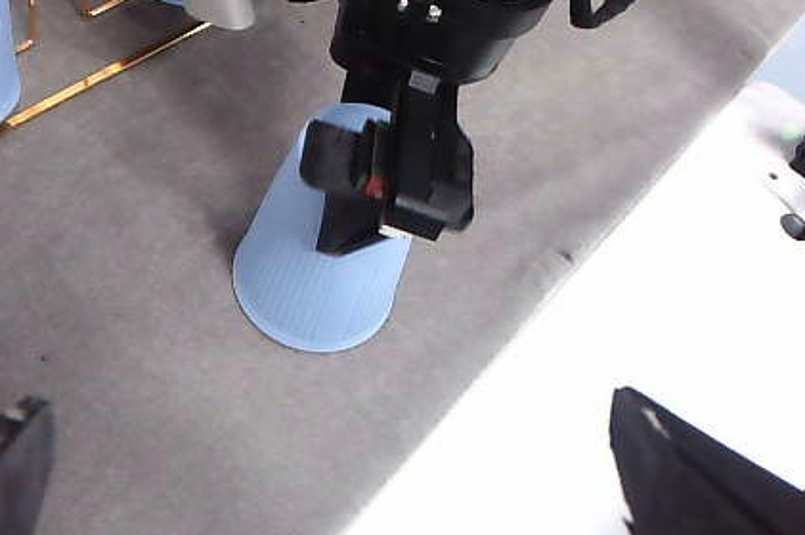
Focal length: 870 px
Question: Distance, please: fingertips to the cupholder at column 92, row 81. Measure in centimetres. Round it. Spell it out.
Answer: forty centimetres

